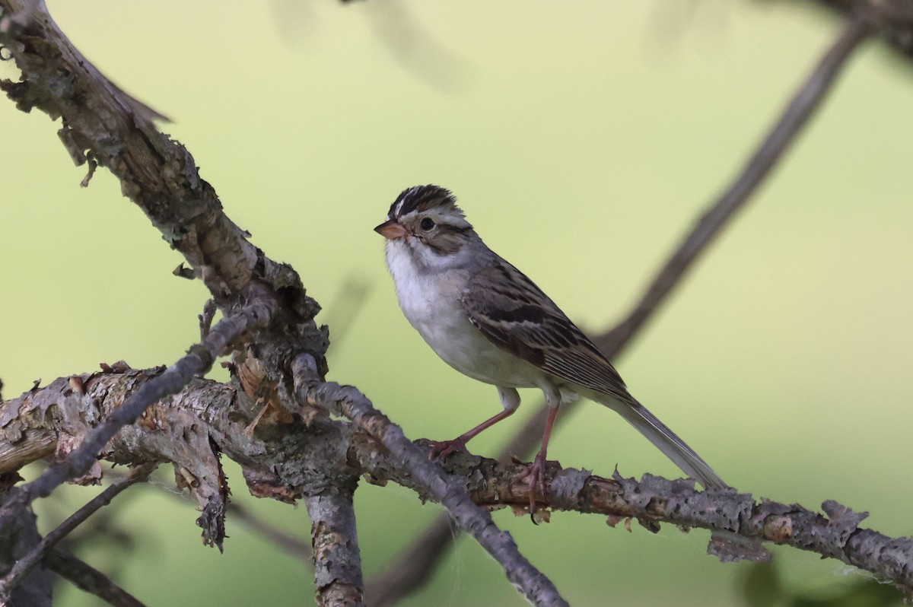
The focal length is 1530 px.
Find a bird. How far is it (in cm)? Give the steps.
Location: (503, 329)
Edges: (385, 220), (708, 488)
Apparent size = √((708 − 385)² + (488 − 220)²) = 420 px
Real size ≈ 11.8 cm
Distance = focal length × real size ÷ apparent size = 1530 × 11.8 ÷ 420 = 43.0 cm
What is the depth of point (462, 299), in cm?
42.8
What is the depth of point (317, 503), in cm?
33.5
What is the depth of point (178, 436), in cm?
35.0
